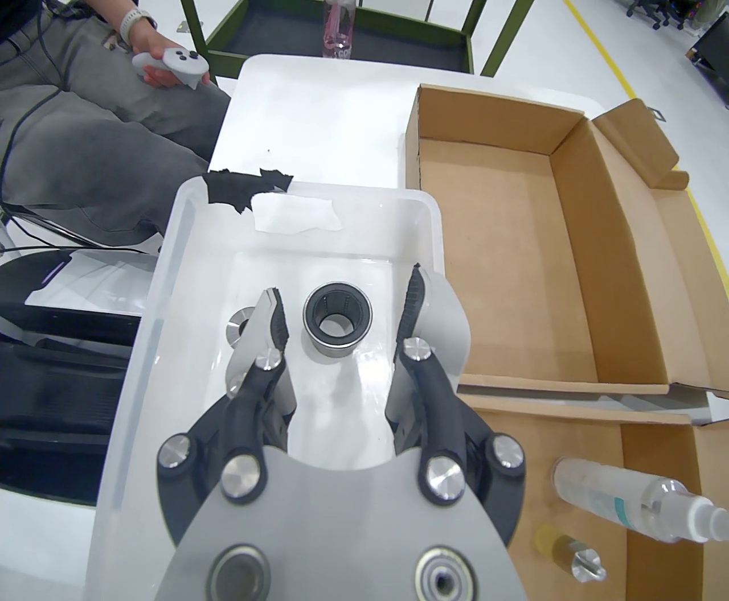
(1) Is the linear bearing too wide to fit in the gripper, which opens to 10 cm? Return JSON.
Solution: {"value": false}
(2) With respect to the linear bearing, is the spray bottle on the right or the left as seen in the photo? Return JSON.
Solution: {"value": "right"}
(3) In the image, should the spray bottle move up or down to reach the linear bearing? Return JSON.
Solution: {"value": "up"}
